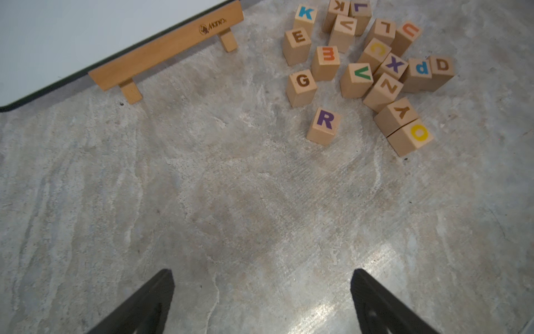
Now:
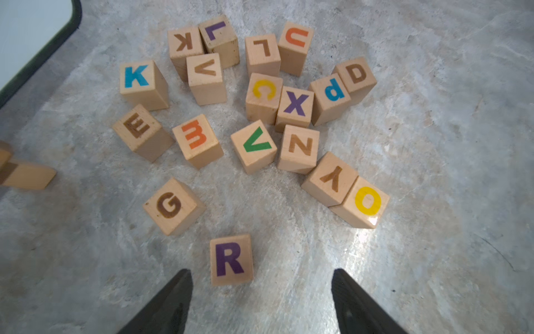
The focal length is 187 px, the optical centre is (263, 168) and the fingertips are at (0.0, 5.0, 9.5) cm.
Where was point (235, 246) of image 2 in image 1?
[331, 115]
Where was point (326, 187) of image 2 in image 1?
[396, 114]
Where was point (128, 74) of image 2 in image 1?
[302, 10]
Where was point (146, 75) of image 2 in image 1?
[312, 14]
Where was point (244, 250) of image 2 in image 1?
[336, 119]
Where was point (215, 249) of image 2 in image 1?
[320, 111]
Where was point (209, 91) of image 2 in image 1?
[341, 39]
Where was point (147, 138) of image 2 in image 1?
[302, 45]
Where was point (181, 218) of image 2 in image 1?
[307, 89]
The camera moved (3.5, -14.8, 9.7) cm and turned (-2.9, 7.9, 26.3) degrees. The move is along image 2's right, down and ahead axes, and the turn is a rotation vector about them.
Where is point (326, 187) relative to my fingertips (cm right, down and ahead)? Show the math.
Same point in image 1: (396, 114)
Lens distortion: small
With the camera's turn undone = (396, 114) rotated by (2.9, -7.9, -26.3) degrees = (327, 63)
Shift in y = 63 - 187 = -124 px
Pixels from centre = 63 - 168 = -105 px
Depth = (focal length · move down - pixels from centre · move ahead) / shift = (187 · (-14.8) - (-105) · 9.7) / (-124) = (-2767.6 - (-1018.5)) / (-124) = -1749.1 / (-124) = 14.1 cm
Right of the camera = (x - centre x) · depth / focal length = (326 - 263) · 14.1 / 187 = 4.8 cm
Down from the camera = (y - centre y) · depth / focal length = (187 - 168) · 14.1 / 187 = 1.4 cm
Offset = (right, down, depth) - fingertips = (4.8, 1.4, 14.1) - (0.0, 5.0, 9.5) = (4.8, -3.6, 4.6) cm
Between the fingers? no
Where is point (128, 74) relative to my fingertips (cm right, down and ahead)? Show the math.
Same point in image 1: (302, 10)
Lens distortion: small, but non-square pixels can throw off triangulation
Depth by eye ≈ 16.6 cm
Right of the camera ≈ -12.0 cm
Down from the camera ≈ -7.9 cm
Offset = (right, down, depth) - fingertips = (-12.0, -7.9, 16.6) - (0.0, 5.0, 9.5) = (-12.0, -12.9, 7.1) cm
Between the fingers? no
